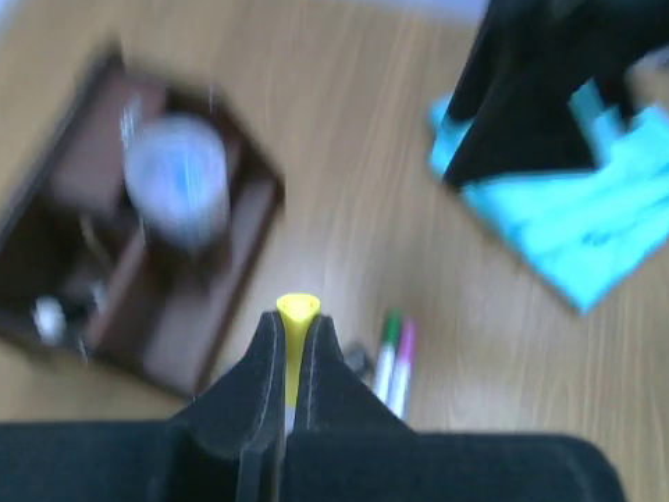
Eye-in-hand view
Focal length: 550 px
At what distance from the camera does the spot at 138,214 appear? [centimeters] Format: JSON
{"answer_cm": 32.7}

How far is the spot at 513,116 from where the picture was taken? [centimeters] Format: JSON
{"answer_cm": 25.3}

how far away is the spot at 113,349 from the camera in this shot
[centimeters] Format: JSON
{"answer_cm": 30.6}

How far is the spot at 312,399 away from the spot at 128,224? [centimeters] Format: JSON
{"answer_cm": 26.6}

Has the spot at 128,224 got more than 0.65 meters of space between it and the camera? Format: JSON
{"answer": false}

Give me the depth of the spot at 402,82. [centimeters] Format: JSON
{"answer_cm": 53.8}

